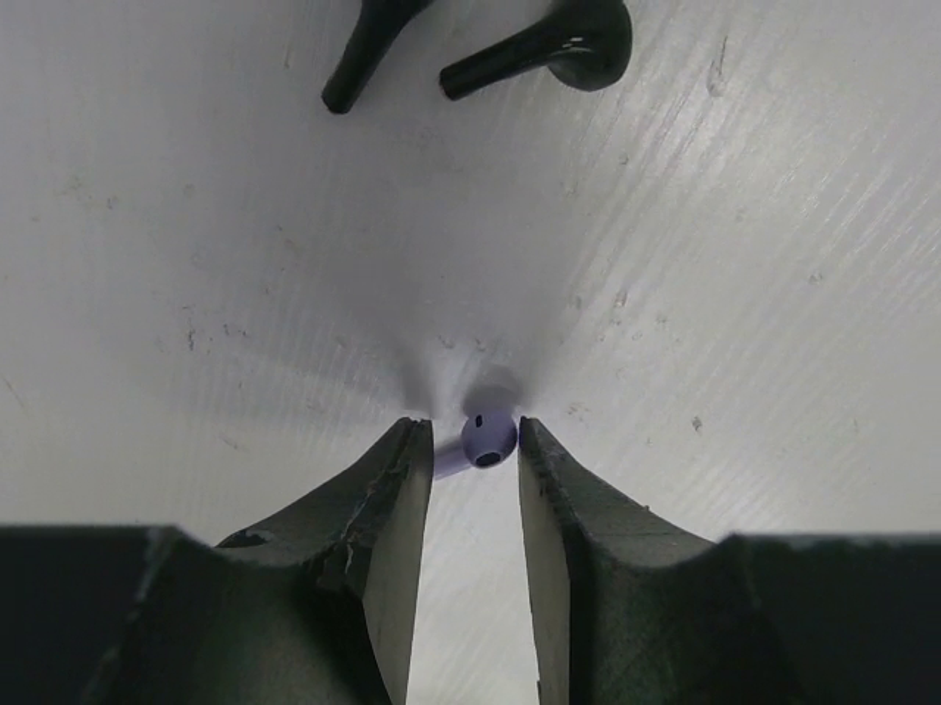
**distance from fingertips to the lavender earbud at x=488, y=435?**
Around 5 mm to the lavender earbud at x=488, y=435.

